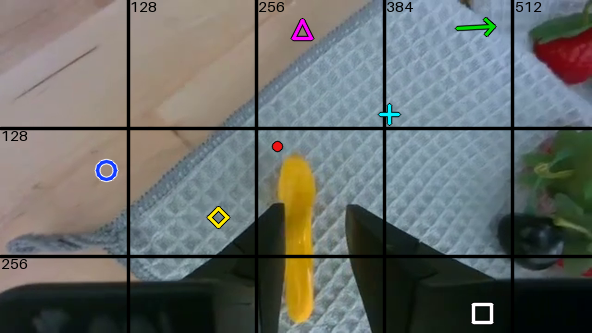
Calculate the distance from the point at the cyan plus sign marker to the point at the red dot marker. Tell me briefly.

Estimated: 2.2 in.

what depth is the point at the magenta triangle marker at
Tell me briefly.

5.6 in from the camera.

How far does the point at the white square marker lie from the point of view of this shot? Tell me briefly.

1.6 in, roughly.

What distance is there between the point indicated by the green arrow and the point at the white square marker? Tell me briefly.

5.7 in

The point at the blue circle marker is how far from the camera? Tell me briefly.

About 4.6 in.

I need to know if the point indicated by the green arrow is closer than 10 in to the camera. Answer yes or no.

Yes.

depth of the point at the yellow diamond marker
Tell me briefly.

The point at the yellow diamond marker sits about 4.8 in away.

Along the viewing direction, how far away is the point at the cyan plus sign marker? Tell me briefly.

5.5 in from the camera.

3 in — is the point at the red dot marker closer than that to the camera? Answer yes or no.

No.

